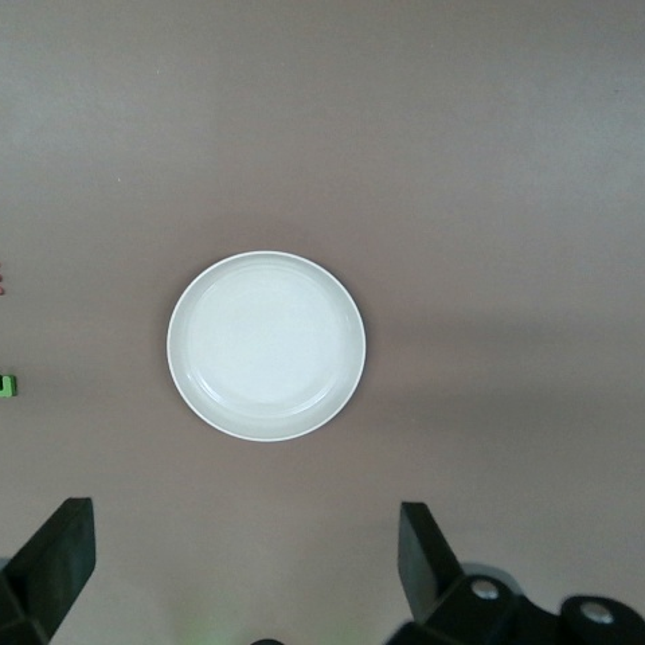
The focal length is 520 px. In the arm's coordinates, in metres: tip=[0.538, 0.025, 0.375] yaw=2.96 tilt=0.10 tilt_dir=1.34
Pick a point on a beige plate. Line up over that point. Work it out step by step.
Beige plate: at (265, 344)
Going straight down, the gripper lands at: (273, 305)
Gap right in the image ~ -0.009 m
Gap up in the image ~ -0.041 m
Image right, in the arm's axes = (cos(yaw), sin(yaw)) = (cos(2.96), sin(2.96)) = (-0.984, 0.181)
Image up, in the arm's axes = (-sin(yaw), cos(yaw)) = (-0.181, -0.984)
Move = gap right * image right + gap up * image up = -0.009 * (-0.984, 0.181) + (-0.041) * (-0.181, -0.984) = (0.016, 0.039) m
Goal = tip + move = (0.538, 0.025) + (0.016, 0.039) = (0.554, 0.064) m
Length of the move = sqrt(0.016**2 + 0.039**2) = 0.042 m
Lined up already (within 0.02 m)? 0.042 >= 0.02, so no
